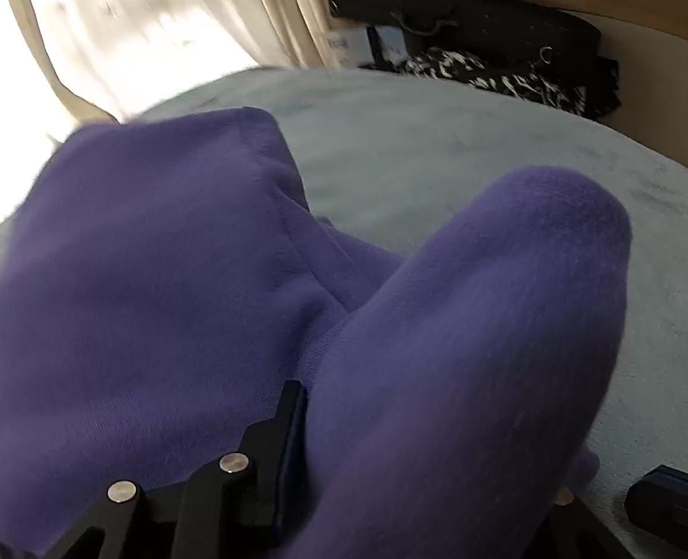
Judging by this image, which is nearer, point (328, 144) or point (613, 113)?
point (328, 144)

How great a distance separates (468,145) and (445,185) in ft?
0.254

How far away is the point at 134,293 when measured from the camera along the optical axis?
11.5 cm

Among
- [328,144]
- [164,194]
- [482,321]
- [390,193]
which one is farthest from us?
[328,144]

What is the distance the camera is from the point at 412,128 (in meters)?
0.372

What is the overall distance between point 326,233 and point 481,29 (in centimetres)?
79.5

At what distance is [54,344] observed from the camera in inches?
4.12

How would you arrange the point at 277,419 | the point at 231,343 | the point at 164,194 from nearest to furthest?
the point at 277,419, the point at 231,343, the point at 164,194

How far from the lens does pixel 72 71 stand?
732 millimetres

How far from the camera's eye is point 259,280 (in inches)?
4.37

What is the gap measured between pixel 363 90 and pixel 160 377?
526 mm

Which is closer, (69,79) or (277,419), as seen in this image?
(277,419)

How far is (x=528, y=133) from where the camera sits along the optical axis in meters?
0.323

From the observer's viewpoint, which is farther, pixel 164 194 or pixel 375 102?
pixel 375 102

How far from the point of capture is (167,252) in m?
0.117

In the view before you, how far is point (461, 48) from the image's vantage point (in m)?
0.733

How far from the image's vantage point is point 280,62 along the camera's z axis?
1046mm

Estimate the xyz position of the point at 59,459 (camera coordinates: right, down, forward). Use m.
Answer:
(-0.092, 0.056, 0.082)

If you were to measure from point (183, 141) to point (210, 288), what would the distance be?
79mm

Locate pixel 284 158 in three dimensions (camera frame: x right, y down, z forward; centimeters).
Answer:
(-2.4, -4.9, 14.2)

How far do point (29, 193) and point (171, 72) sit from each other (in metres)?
1.058

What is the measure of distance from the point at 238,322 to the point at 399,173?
0.241m

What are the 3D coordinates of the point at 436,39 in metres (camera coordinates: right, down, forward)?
(0.228, -0.597, 0.753)
